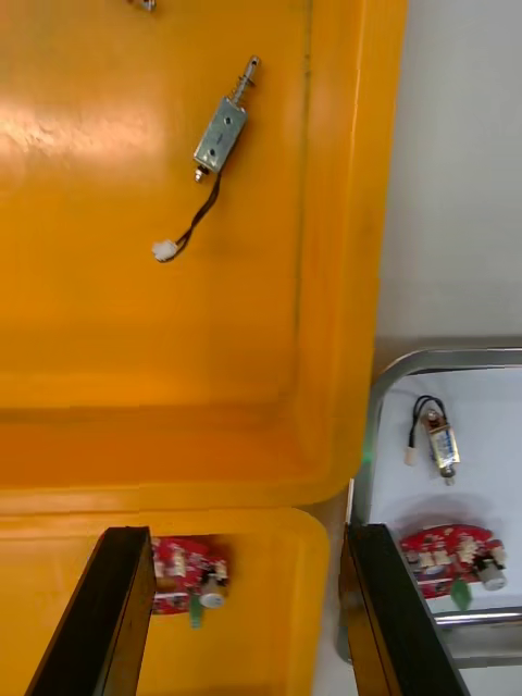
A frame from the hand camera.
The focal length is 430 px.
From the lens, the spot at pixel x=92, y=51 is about 19.0 cm away.
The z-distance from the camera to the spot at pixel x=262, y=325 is 24.1 cm.
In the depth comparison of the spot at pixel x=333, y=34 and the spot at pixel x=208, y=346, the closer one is the spot at pixel x=333, y=34.
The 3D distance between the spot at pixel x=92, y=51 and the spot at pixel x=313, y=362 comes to 17.7 cm.
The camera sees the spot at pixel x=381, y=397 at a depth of 22.9 cm.
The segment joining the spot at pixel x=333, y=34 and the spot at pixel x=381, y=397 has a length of 16.8 cm.
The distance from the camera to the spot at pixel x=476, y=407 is 26.8 cm.
